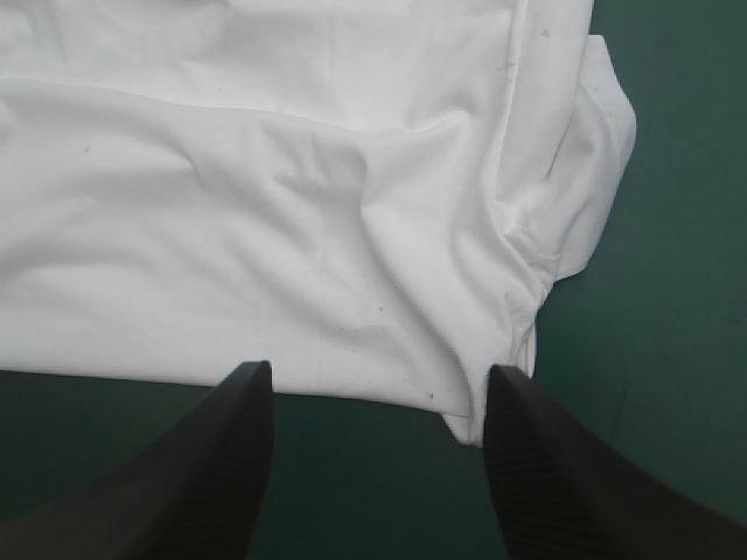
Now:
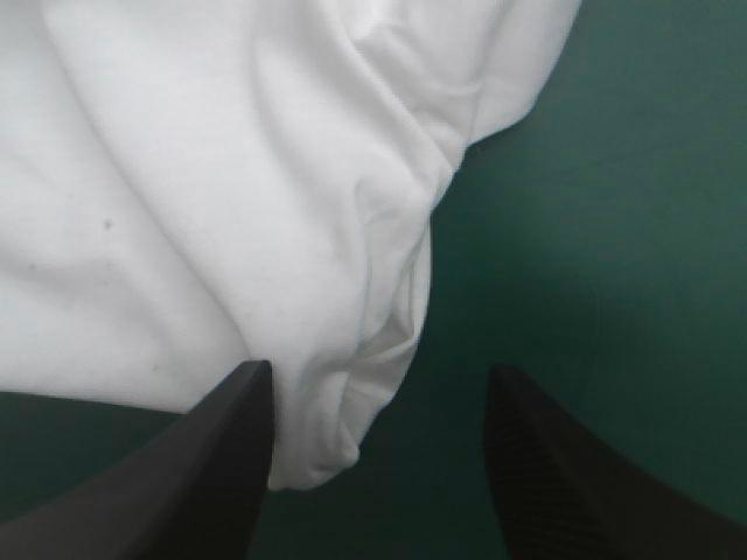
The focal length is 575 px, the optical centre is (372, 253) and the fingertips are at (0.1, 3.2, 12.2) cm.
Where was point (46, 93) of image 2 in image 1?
[349, 251]
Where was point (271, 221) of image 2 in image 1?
[462, 308]
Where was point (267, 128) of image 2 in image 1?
[459, 269]
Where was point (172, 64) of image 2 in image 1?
[416, 240]
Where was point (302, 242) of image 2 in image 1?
[482, 319]
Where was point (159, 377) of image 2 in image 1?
[406, 384]
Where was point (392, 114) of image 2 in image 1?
[518, 265]
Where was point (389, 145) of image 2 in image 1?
[518, 279]
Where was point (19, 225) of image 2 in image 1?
[337, 309]
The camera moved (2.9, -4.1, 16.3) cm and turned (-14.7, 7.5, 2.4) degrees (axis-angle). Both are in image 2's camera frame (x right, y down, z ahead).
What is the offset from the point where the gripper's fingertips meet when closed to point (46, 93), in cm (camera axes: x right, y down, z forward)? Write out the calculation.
Same point in image 1: (349, 251)
Lens distortion: small
Corrected for the turn = (349, 251) rotated by (14.7, -7.5, -2.4) degrees = (267, 101)
Parallax in x = 267 - 46 = 221 px
Pixels from centre = 267 - 372 = -105 px
Depth = (focal length · move right - pixels from centre · move ahead) / parallax = (575 · 2.9 - (-105) · 16.3) / 221 = (1667.5 - (-1711.5)) / 221 = 3379 / 221 = 15.3 cm
Right of the camera = (x - centre x) · depth / focal length = (46 - 372) · 15.3 / 575 = -8.7 cm
Down from the camera = (y - centre y) · depth / focal length = (93 - 253) · 15.3 / 575 = -4.3 cm
From the fingertips = (right, down, depth) - fingertips = (-8.7, -4.3, 15.3) - (0.1, 3.2, 12.2) = (-8.8, -7.5, 3.1) cm
Would the fingertips close on that exact spot? no
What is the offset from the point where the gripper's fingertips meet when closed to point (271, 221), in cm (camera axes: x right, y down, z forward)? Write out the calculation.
Same point in image 1: (462, 308)
Lens distortion: small
Corrected for the turn = (462, 308) rotated by (14.7, -7.5, -2.4) degrees = (385, 157)
Parallax in x = 385 - 271 = 114 px
Pixels from centre = 385 - 372 = 13 px
Depth = (focal length · move right - pixels from centre · move ahead) / parallax = (575 · 2.9 - 13 · 16.3) / 114 = (1667.5 - 211.9) / 114 = 1455.6 / 114 = 12.8 cm
Right of the camera = (x - centre x) · depth / focal length = (271 - 372) · 12.8 / 575 = -2.2 cm
Down from the camera = (y - centre y) · depth / focal length = (221 - 253) · 12.8 / 575 = -0.7 cm
From the fingertips = (right, down, depth) - fingertips = (-2.2, -0.7, 12.8) - (0.1, 3.2, 12.2) = (-2.3, -3.9, 0.6) cm
Would the fingertips close on that exact spot? no
